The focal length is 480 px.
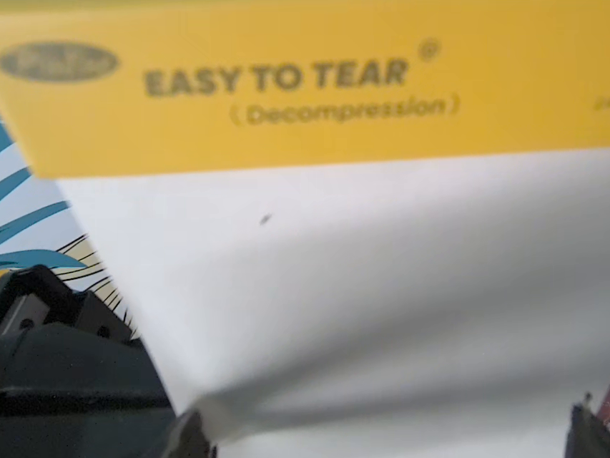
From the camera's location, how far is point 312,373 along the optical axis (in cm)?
9.8

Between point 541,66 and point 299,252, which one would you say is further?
point 299,252

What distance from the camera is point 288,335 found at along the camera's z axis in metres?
0.090

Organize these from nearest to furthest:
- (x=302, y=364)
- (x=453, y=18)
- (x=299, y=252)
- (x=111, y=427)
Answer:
1. (x=453, y=18)
2. (x=299, y=252)
3. (x=302, y=364)
4. (x=111, y=427)

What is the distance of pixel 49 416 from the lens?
142 millimetres

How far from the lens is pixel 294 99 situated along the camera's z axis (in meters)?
0.054

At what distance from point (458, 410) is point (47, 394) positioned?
0.354 feet

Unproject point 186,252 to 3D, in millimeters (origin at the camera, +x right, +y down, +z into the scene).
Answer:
(-16, 3, 74)

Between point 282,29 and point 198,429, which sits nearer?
point 282,29

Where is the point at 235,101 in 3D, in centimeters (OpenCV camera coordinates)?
(-0.7, -1.4, 5.5)

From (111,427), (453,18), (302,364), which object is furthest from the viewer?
(111,427)

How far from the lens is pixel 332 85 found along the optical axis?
0.173ft

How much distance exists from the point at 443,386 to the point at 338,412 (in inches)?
0.90

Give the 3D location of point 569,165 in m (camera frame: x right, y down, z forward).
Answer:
(0.035, -0.008, 0.059)

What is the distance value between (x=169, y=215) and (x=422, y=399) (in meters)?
0.067

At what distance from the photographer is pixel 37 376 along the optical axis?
0.491 ft

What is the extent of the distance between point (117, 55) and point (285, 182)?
0.023 m

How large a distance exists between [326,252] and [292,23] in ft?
0.113

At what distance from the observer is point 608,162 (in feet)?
0.192

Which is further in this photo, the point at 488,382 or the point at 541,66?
the point at 488,382

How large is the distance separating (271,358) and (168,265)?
0.029 meters

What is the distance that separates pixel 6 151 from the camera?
0.555m

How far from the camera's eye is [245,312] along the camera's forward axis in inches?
3.34
